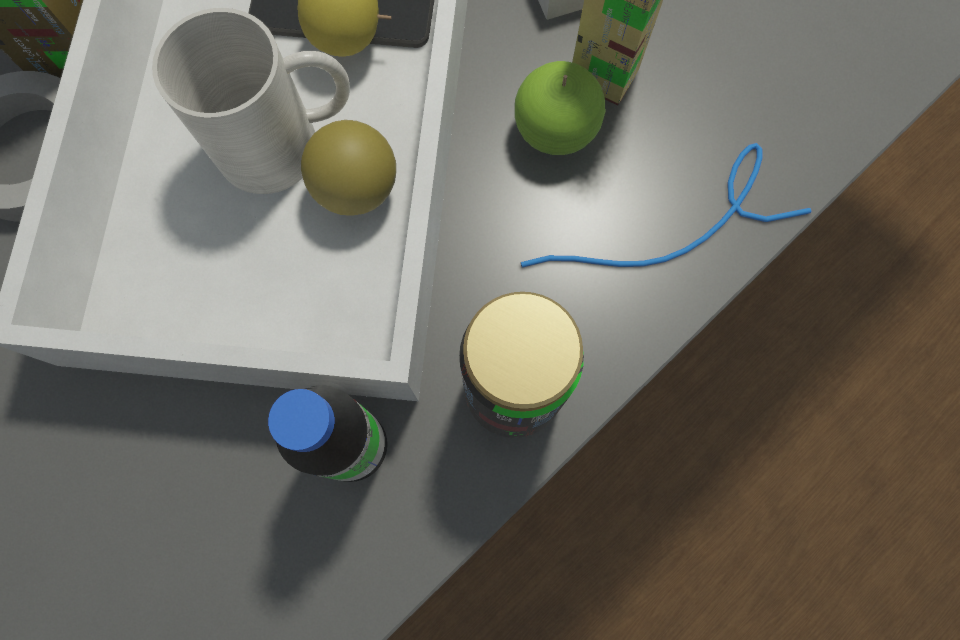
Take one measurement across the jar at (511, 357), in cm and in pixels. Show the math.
True size ~ 6.5 cm
Edge pixels: (467, 326), (567, 398)
Size in pixels = sqrt((567 - 467)**2 + (398 - 326)**2) = 123 px
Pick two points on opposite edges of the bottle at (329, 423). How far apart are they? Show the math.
True size ~ 4.8 cm
Edge pixels: (317, 475), (337, 389)
Size in pixels = sqrt((337 - 317)**2 + (475 - 389)**2) = 88 px
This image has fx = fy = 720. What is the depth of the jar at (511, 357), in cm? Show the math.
Depth = focal length * true size / size in pixels = 720 * 6.5 / 123 = 38.0 cm
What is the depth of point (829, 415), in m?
1.400
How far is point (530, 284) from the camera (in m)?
0.524
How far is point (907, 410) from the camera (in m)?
1.401
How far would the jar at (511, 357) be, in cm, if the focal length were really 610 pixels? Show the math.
Depth = focal length * true size / size in pixels = 610 * 6.5 / 123 = 32.2 cm
